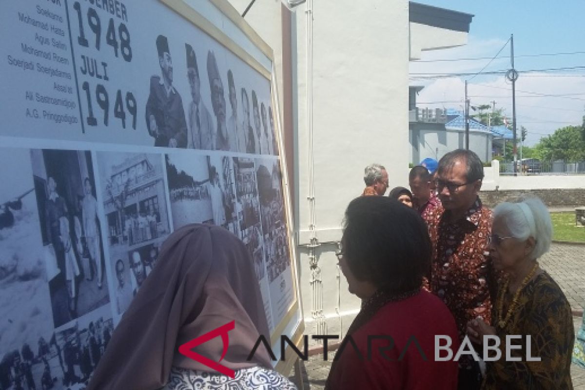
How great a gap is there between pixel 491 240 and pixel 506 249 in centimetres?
13

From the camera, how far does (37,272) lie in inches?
55.3

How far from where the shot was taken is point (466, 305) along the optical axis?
120 inches

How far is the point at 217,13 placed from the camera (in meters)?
2.92

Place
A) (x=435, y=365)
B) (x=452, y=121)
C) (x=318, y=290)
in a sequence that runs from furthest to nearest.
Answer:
1. (x=452, y=121)
2. (x=318, y=290)
3. (x=435, y=365)

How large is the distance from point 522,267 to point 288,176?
14.8ft

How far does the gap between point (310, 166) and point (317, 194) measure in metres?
0.37

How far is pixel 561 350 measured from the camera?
7.07 ft

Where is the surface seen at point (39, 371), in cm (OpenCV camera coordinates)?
(-61, 42, 140)

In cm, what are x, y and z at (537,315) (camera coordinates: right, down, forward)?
(94, 46, 223)

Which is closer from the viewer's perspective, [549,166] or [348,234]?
[348,234]

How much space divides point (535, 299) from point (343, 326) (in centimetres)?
535

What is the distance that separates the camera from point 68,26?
159cm

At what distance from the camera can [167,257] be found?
5.12 ft

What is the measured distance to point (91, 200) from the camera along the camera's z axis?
1620 millimetres

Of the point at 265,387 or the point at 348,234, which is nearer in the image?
the point at 265,387

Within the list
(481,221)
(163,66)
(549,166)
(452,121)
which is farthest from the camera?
(452,121)

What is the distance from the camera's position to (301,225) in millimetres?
7113

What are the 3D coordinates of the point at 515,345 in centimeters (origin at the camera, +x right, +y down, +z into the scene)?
(88, 59, 231)

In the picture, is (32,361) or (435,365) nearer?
(32,361)

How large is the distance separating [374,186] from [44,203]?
462cm

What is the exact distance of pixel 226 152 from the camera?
290cm

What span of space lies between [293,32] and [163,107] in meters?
5.06
